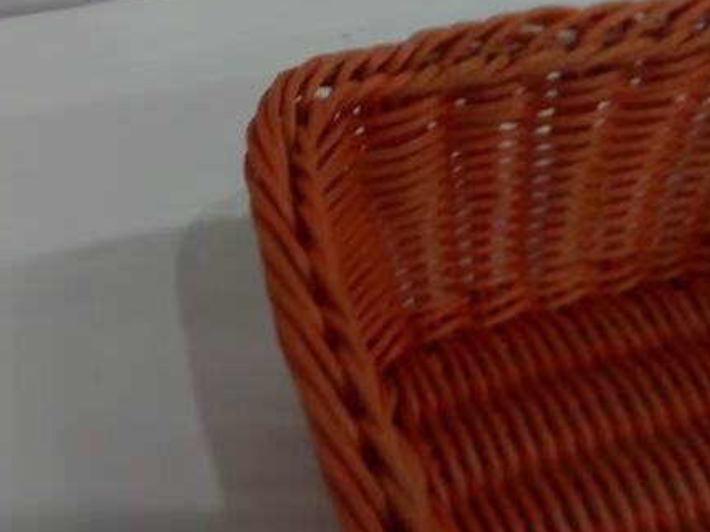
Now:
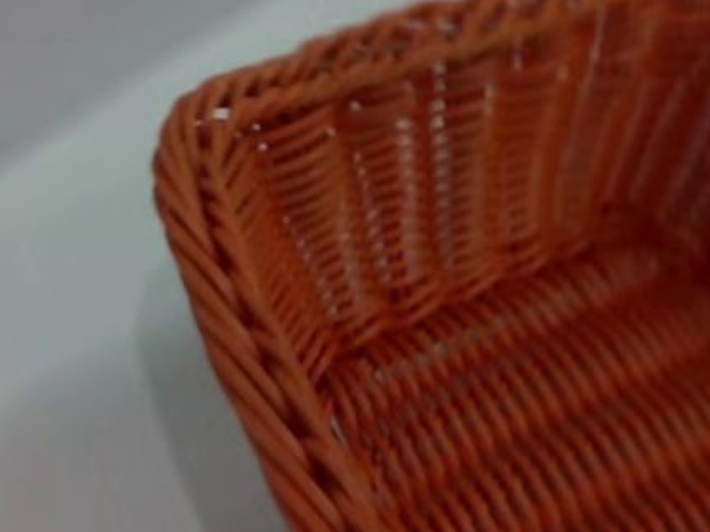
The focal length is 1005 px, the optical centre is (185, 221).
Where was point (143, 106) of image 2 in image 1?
[292, 19]
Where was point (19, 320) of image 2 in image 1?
[112, 172]
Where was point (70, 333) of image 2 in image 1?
[157, 200]
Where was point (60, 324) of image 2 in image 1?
[150, 188]
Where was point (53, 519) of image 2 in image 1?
[91, 359]
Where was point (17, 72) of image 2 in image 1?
out of view
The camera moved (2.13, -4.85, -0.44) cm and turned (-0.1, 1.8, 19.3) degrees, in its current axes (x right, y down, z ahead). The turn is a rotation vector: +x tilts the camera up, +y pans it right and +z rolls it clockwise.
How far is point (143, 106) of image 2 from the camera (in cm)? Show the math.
Same point in image 1: (292, 19)
Lens distortion: small
With the camera's turn undone = (292, 19) rotated by (0.1, -1.8, -19.3) degrees = (188, -1)
Disparity in y = -1 - 106 = -107 px
Pixels from centre = -1 - 221 = -222 px
Depth = (focal length * move down - pixels from centre * move ahead) / disparity = (1005 * (-4.85) - (-222) * (-0.44)) / (-107) = (-4874.25 - 97.68) / (-107) = -4971.93 / (-107) = 46.5 cm
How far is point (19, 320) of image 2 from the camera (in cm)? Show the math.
Same point in image 1: (112, 172)
Lens distortion: small
With the camera's turn undone = (112, 172) rotated by (0.1, -1.8, -19.3) degrees = (68, 202)
Disparity in y = 202 - 320 = -118 px
Pixels from centre = 202 - 221 = -19 px
Depth = (focal length * move down - pixels from centre * move ahead) / disparity = (1005 * (-4.85) - (-19) * (-0.44)) / (-118) = (-4874.25 - 8.36) / (-118) = -4882.61 / (-118) = 41.4 cm
